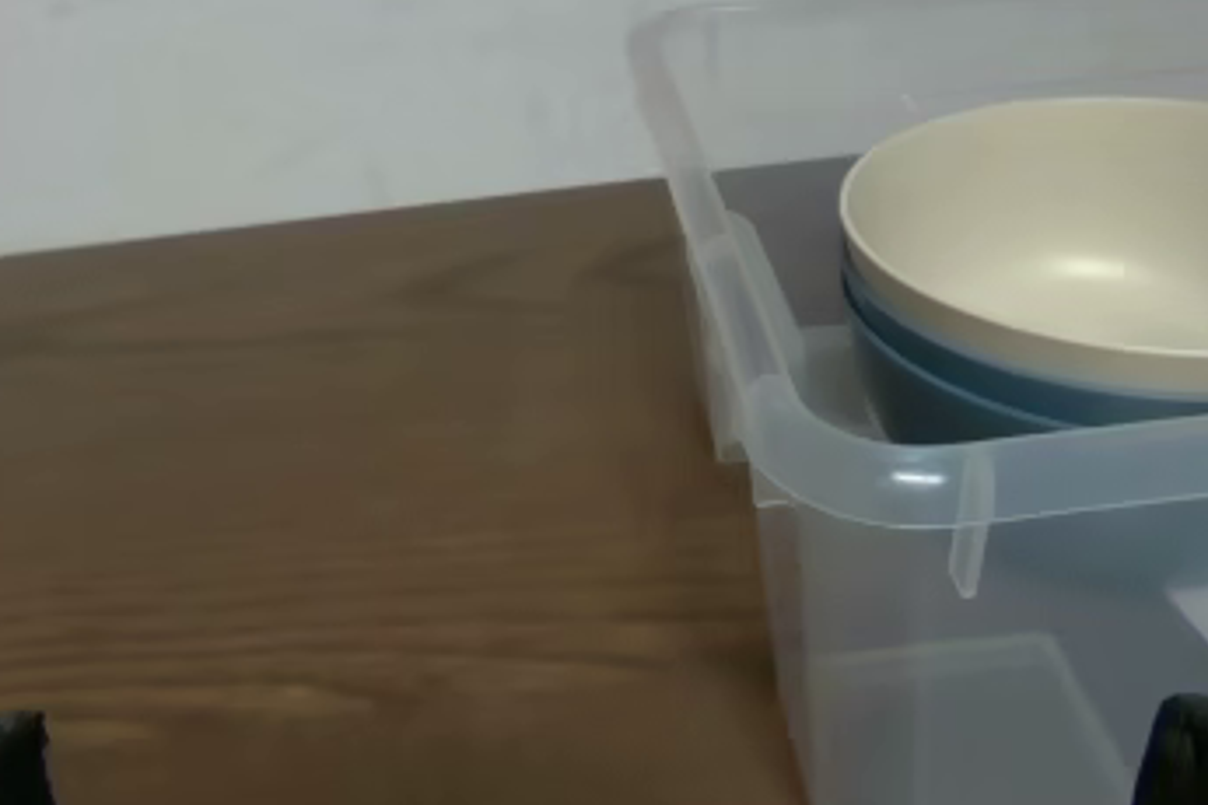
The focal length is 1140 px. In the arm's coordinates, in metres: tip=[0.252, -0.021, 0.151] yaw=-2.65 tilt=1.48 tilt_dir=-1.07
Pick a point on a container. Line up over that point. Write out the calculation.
Container: pixel (989, 488)
Going straight down, the gripper lands: below the picture
Offset right in the picture ≈ 0.065 m
Offset up in the picture ≈ 0.081 m
Picture right, in the arm's axes = (cos(yaw), sin(yaw)) = (cos(-2.65), sin(-2.65)) = (-0.882, -0.472)
Picture up, in the arm's axes = (-sin(yaw), cos(yaw)) = (0.472, -0.882)
Move = offset right × picture right + offset up × picture up = 0.065 × (-0.882, -0.472) + 0.081 × (0.472, -0.882) = (-0.019, -0.102) m
New position = tip + move = (0.252, -0.021) + (-0.019, -0.102) = (0.233, -0.123) m
Length of the move = √((-0.019)² + (-0.102)²) = 0.104 m
Lined up before moving (within 0.02 m)? 0.104 ≥ 0.02, so no
